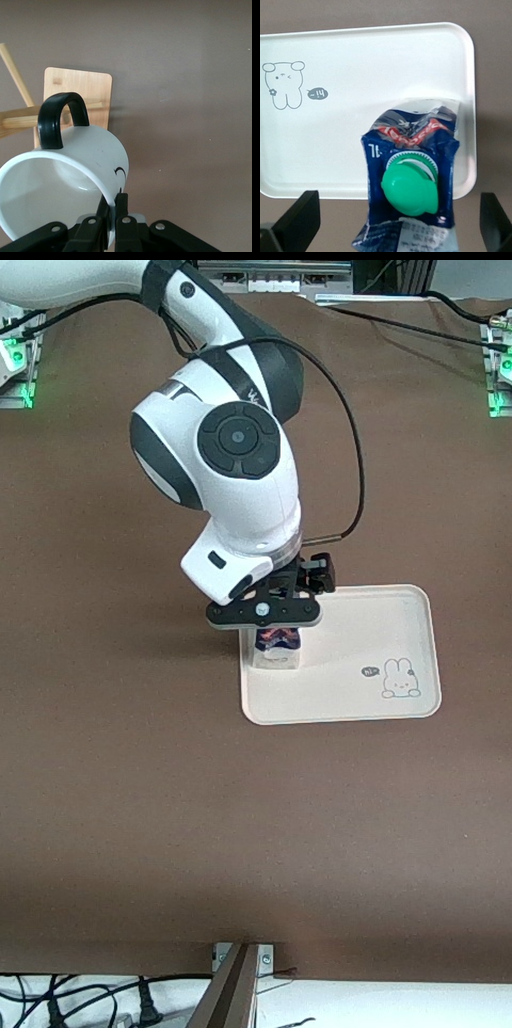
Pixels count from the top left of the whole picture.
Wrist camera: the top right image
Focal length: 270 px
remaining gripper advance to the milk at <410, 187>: 0.006m.
